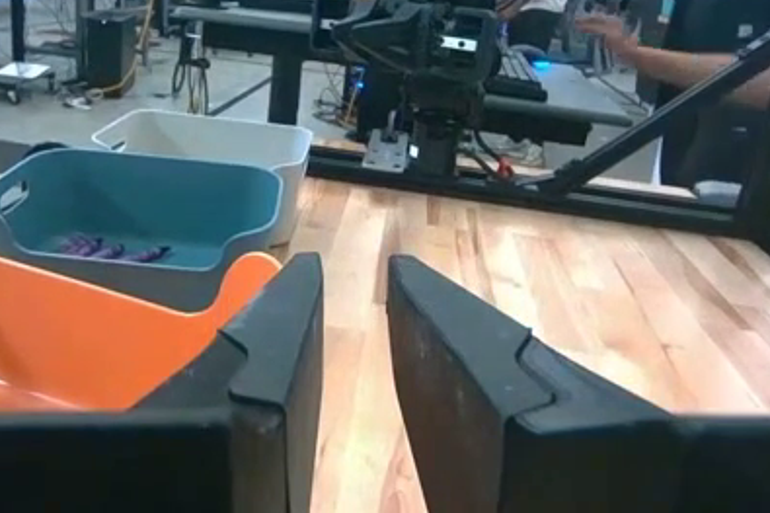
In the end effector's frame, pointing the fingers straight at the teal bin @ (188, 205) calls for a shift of 107mm to the left and 156mm down.
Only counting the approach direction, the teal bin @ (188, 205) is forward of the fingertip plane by 400mm.
